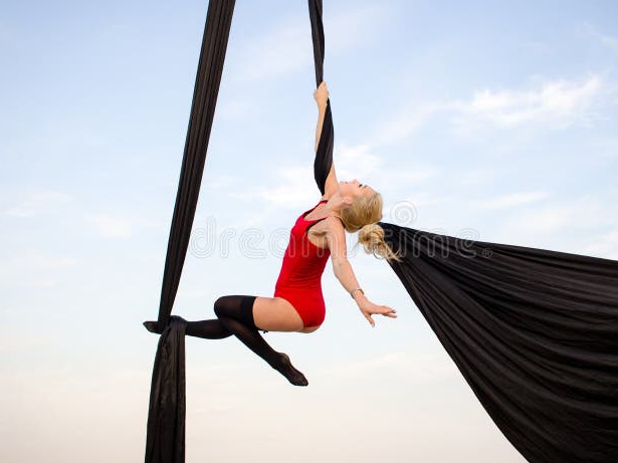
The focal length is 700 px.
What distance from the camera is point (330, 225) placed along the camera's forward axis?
12.5ft

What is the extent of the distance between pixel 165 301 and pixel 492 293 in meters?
1.79

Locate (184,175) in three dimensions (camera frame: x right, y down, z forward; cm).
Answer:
(-68, -31, 390)

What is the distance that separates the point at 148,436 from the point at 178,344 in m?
0.50

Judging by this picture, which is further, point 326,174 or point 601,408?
point 326,174

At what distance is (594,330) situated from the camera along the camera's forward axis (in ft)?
11.6

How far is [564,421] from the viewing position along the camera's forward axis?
3.47m

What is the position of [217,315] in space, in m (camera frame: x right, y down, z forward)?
(-0.51, 0.48, 4.00)

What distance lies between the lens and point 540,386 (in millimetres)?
3555

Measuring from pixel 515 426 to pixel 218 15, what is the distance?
276 cm

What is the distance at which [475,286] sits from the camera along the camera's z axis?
12.5ft

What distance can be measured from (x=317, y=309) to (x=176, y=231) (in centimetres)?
88

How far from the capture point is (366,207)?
3.95 meters

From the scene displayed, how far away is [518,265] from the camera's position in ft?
12.3

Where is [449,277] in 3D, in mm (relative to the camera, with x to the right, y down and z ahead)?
(786, 258, 3901)

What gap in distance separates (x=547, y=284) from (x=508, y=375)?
1.70ft

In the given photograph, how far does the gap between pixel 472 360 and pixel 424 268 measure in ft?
1.90

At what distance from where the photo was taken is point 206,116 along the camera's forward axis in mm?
3934

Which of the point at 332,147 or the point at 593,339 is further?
the point at 332,147

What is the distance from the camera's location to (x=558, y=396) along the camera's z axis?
3.52m
